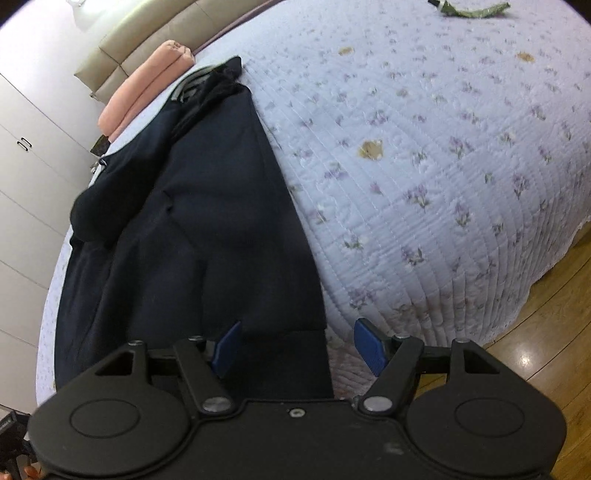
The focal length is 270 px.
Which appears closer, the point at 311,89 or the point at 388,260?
the point at 388,260

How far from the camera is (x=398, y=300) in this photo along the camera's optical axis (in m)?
0.174

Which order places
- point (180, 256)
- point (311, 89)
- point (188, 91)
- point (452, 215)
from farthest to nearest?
1. point (188, 91)
2. point (311, 89)
3. point (180, 256)
4. point (452, 215)

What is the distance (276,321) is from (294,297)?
20 millimetres

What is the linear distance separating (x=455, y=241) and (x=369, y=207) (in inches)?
2.53

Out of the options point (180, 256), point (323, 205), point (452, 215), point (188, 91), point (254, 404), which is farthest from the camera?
point (188, 91)

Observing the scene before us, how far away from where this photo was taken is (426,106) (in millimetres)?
185

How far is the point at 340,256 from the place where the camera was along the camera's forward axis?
180 mm

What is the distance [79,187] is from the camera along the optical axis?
58.98 inches

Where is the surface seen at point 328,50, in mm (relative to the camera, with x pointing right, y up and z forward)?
(43, 320, 330)

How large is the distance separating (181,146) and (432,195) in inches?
14.05

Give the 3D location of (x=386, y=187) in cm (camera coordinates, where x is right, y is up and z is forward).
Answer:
(6.0, 4.9, 17.8)

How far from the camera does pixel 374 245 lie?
0.567 ft

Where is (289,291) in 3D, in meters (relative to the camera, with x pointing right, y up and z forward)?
(-0.007, -0.021, 0.181)

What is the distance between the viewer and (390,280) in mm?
171

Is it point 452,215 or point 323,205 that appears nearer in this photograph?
point 452,215

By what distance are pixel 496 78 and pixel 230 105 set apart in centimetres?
34.6

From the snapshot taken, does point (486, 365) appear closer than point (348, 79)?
Yes

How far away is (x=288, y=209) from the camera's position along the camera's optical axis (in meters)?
0.206

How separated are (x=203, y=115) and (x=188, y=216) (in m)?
0.231

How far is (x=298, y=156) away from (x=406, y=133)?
0.315 ft

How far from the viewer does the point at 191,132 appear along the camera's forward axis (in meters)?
0.370

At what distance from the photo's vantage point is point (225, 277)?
0.204m
